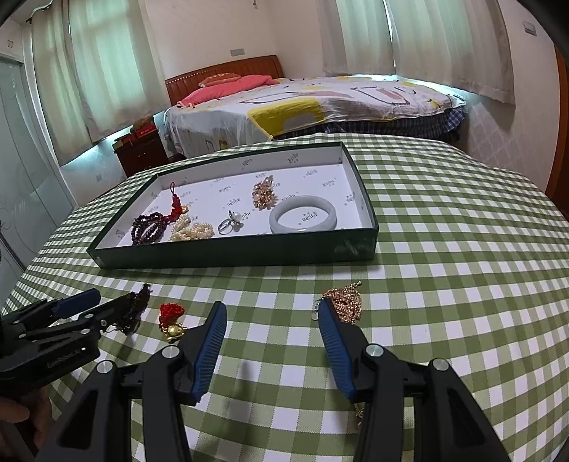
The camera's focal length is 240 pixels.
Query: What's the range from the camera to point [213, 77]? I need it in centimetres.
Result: 182.0 cm.
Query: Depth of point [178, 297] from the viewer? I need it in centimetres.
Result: 18.5 cm.
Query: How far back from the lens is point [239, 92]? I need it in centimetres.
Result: 178.0 cm.
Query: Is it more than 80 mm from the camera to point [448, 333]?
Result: Yep.
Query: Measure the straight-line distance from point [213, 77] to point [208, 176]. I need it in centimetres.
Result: 208.3 cm.
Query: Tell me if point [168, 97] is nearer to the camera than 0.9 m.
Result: Nope.
